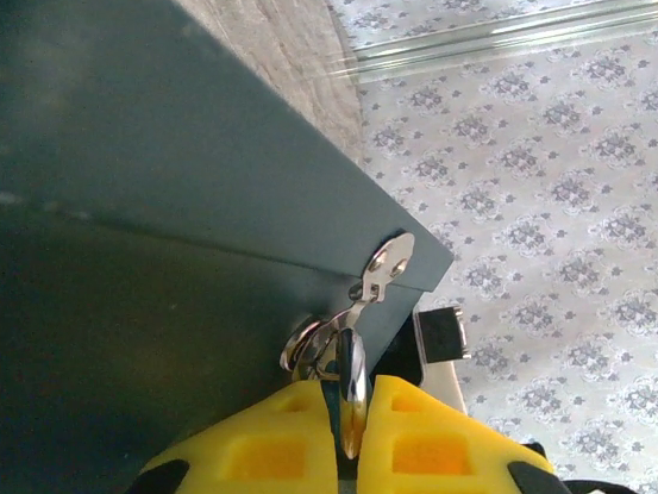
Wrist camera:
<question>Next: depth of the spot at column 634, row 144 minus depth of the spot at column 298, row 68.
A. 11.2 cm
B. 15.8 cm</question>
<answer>B. 15.8 cm</answer>
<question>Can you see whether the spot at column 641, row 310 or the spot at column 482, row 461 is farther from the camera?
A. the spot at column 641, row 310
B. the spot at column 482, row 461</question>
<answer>A. the spot at column 641, row 310</answer>
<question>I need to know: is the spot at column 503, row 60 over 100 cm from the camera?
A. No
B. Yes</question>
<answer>A. No</answer>
